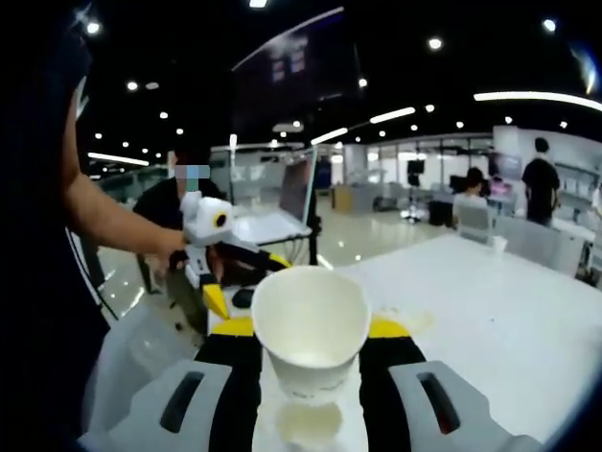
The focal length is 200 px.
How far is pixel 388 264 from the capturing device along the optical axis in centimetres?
67.4

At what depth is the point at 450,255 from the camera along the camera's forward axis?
2.229 feet

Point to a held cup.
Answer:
(312, 340)

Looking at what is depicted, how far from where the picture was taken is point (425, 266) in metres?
0.622

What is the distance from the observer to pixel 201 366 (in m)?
0.059

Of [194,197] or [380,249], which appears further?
[380,249]

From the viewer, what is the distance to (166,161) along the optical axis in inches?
181.20

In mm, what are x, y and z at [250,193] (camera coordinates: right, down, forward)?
(-1630, -1057, 6404)

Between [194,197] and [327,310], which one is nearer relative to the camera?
[327,310]

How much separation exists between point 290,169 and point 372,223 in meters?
4.351

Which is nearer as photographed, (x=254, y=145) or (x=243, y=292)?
(x=243, y=292)

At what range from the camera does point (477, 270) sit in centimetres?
52.6

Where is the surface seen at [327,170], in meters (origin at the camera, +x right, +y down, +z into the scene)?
(0.822, -1.752, 6.204)

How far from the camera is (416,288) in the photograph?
50.0 cm

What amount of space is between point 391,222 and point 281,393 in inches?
197.33

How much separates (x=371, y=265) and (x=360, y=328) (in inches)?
25.24

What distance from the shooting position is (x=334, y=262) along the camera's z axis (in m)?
2.809

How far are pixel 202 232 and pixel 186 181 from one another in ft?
2.363
